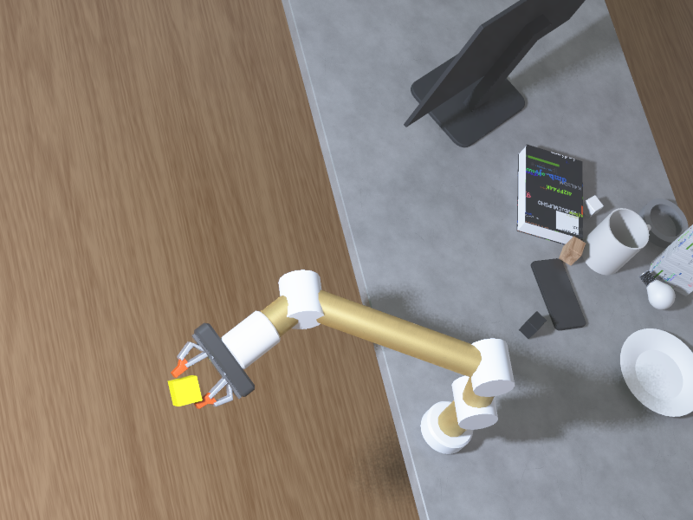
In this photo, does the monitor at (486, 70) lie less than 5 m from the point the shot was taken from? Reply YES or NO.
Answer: YES
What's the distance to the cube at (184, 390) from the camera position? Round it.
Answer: ~2.8 m
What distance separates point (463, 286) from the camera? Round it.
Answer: ~3.3 m
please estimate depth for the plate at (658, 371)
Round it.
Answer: ~3.4 m
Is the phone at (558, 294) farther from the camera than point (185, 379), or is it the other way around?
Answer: the phone at (558, 294)
